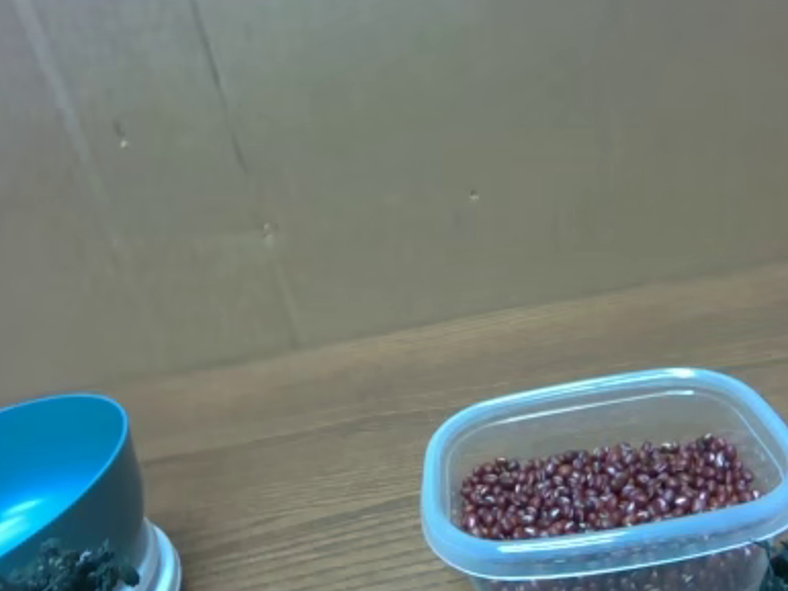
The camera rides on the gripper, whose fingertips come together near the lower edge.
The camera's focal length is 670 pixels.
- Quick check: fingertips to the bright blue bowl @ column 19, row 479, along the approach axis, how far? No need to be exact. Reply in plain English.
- In the pointing direction, the distance still to close between the jaws and the bright blue bowl is 25 centimeters.
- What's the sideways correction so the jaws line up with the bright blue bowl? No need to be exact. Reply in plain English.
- Laterally, the bright blue bowl lies away from the gripper tips by 25 centimeters left.
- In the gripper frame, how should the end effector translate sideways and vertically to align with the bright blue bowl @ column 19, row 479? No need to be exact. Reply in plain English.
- The sideways and vertical offset from the gripper's axis to the bright blue bowl @ column 19, row 479 is 25 centimeters left and 17 centimeters down.
